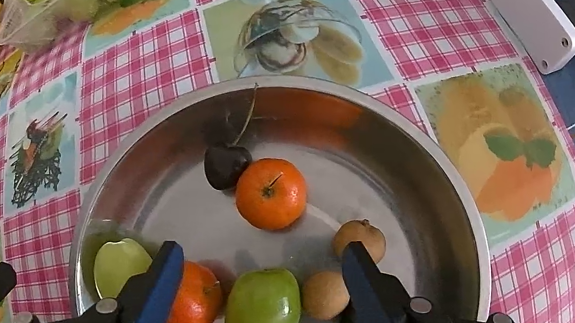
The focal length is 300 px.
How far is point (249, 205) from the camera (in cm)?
14.8
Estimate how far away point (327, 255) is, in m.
0.158
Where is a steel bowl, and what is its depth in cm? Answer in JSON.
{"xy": [364, 161], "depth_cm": 16.1}
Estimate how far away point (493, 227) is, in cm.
14.1
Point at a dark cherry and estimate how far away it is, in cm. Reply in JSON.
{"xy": [225, 161], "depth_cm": 16.3}
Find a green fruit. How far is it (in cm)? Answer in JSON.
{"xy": [263, 304], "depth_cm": 12.6}
